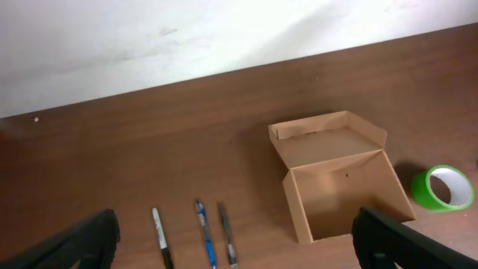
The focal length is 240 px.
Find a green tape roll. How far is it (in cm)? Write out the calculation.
Position in the image: (452, 176)
Endpoints: (442, 165), (442, 211)
Span in pixels = 211 − 165 = 46 px
Physical span ≈ 9.4 cm
Distance from the camera = focal length × physical span / span in pixels = 240 × 9.4 / 46 = 49.0 cm
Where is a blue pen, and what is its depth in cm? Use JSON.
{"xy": [202, 212], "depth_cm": 52.8}
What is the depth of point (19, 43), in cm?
47.4
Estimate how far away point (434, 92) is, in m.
0.64
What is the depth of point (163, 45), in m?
0.56
